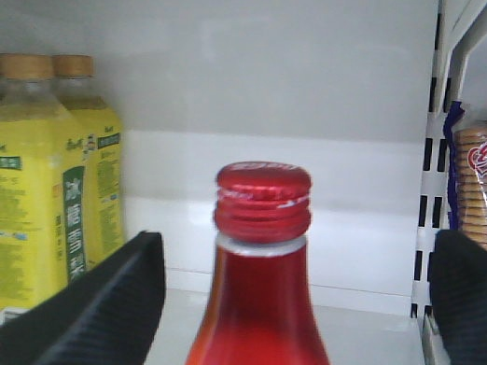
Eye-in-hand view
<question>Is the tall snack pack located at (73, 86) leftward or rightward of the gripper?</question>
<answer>left</answer>
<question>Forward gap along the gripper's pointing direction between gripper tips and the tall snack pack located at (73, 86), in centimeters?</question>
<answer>27.0</answer>
